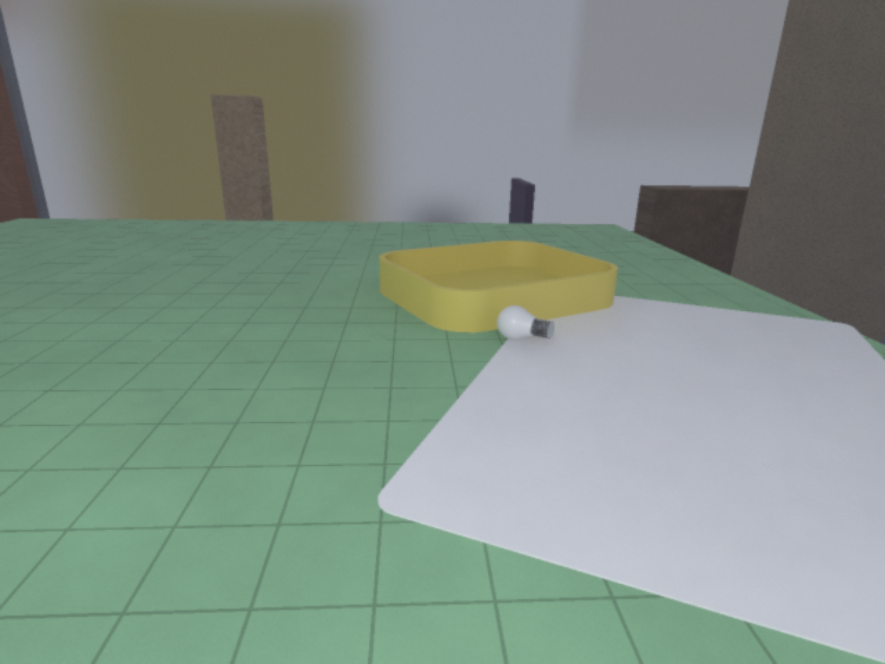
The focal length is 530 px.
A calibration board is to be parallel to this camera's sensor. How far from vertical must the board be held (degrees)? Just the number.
20
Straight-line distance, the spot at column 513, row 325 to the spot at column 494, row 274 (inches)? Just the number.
6.5
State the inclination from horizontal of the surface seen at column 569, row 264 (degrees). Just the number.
90
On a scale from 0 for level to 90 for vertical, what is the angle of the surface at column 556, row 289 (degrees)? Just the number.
90
